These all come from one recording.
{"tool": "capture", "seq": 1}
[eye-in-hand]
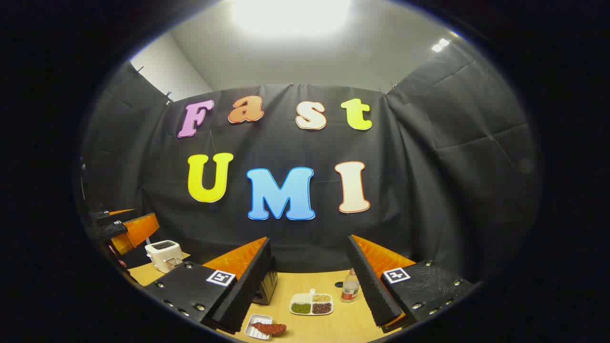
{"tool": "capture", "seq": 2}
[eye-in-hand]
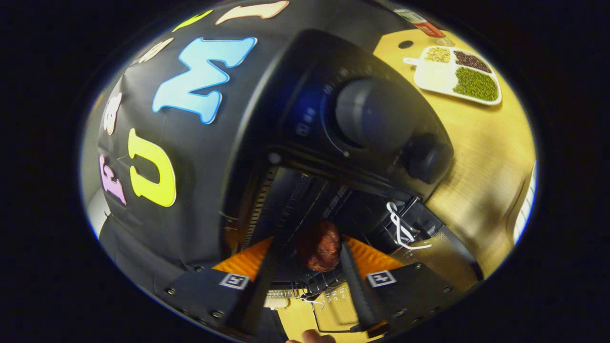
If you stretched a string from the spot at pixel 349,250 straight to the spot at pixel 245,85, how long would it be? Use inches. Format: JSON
{"answer_in": 17.1}
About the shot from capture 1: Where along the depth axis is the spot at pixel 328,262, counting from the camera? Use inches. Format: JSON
{"answer_in": 25.0}
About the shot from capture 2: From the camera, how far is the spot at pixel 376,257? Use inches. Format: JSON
{"answer_in": 3.3}
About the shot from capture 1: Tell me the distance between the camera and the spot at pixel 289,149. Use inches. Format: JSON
{"answer_in": 30.7}
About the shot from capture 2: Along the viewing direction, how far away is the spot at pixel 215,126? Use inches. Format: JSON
{"answer_in": 13.7}
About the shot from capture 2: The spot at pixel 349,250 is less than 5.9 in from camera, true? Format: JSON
{"answer": true}
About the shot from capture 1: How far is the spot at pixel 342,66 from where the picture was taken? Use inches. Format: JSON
{"answer_in": 61.7}
